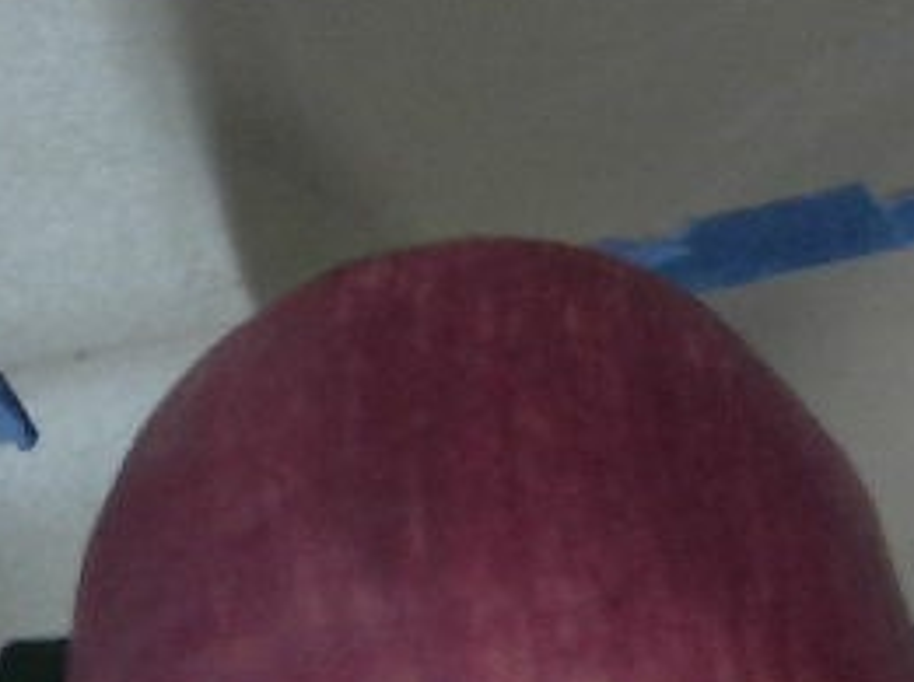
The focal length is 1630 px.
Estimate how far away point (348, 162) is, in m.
0.18
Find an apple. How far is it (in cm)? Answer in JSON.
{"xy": [499, 638], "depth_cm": 11.8}
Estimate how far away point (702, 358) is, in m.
0.14
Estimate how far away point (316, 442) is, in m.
0.13
